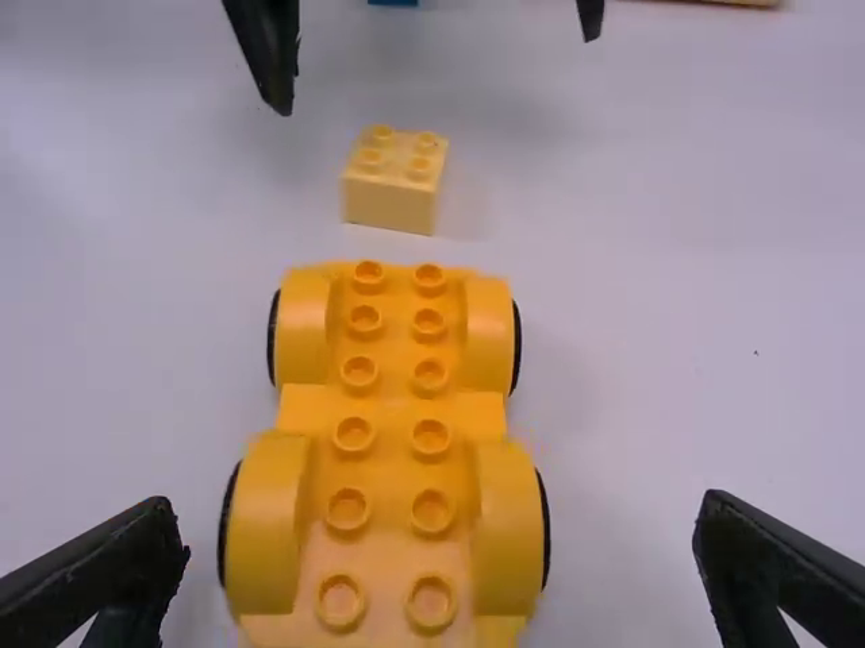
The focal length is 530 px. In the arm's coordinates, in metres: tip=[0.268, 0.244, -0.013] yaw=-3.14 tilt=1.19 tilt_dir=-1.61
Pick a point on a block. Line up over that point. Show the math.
Block: pixel (392, 176)
Going straight down, the gripper lands at: (434, 537)
Offset right in the image ~ -0.015 m
Offset up in the image ~ 0.120 m
Image right, in the arm's axes = (cos(yaw), sin(yaw)) = (cos(-3.14), sin(-3.14)) = (-1.000, -0.002)
Image up, in the arm's axes = (-sin(yaw), cos(yaw)) = (0.002, -1.000)
Move = offset right * image right + offset up * image up = -0.015 * (-1.000, -0.002) + 0.120 * (0.002, -1.000) = (0.015, -0.120) m
Target = tip + move = (0.268, 0.244) + (0.015, -0.120) = (0.283, 0.124) m
Distance to move = sqrt(0.015**2 + (-0.120)**2) = 0.121 m
Already lined up (within 0.02 m)? 0.121 >= 0.02, so no
